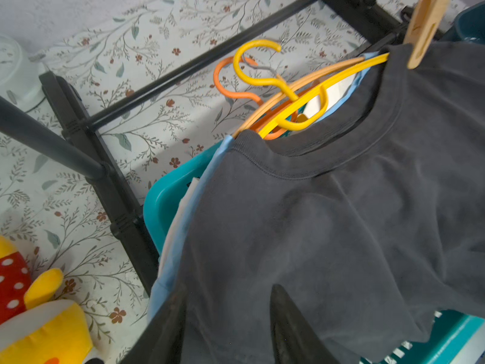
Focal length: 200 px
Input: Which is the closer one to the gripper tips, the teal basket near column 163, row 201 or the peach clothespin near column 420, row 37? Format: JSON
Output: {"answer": "teal basket"}
